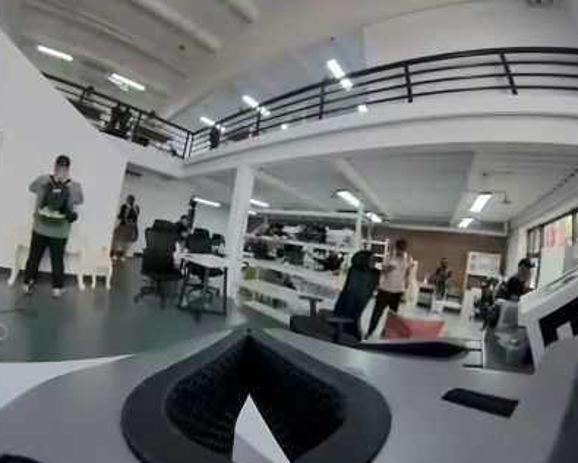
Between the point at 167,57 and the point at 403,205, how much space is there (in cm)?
822.2

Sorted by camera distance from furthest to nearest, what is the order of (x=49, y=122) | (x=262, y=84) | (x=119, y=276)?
1. (x=262, y=84)
2. (x=119, y=276)
3. (x=49, y=122)

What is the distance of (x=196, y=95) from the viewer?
5.400 meters

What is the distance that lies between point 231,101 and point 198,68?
192.7cm

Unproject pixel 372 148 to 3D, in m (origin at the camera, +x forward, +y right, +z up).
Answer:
(2.914, 1.157, 1.106)

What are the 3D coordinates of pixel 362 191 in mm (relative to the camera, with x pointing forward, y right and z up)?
(4992, 1661, 893)

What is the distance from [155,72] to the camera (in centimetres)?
551.1

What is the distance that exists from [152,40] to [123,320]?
23.327 feet

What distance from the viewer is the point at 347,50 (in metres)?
4.981

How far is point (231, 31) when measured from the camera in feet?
14.926

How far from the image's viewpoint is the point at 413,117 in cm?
256.6

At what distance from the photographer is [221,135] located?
4.964 metres

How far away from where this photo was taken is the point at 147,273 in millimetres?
2673

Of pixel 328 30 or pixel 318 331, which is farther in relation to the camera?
pixel 328 30

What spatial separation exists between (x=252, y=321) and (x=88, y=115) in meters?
5.550

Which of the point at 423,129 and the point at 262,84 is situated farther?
the point at 262,84

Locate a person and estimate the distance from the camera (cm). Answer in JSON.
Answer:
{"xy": [51, 220], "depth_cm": 174.6}

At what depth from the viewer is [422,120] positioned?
2582 mm
